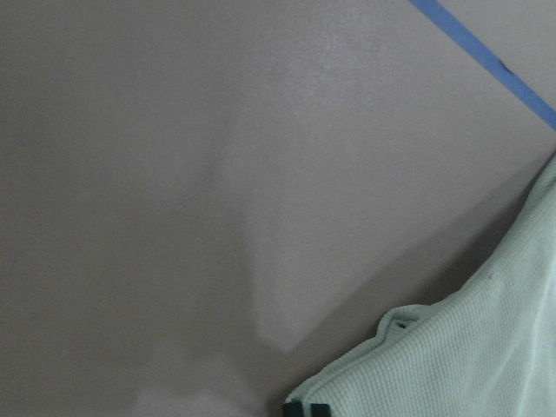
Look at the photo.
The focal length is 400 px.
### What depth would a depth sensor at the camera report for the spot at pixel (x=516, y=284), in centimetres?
19.9 centimeters.

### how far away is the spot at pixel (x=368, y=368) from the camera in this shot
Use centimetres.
16.3 centimeters.

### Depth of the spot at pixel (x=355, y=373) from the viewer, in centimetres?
16.1 centimeters.

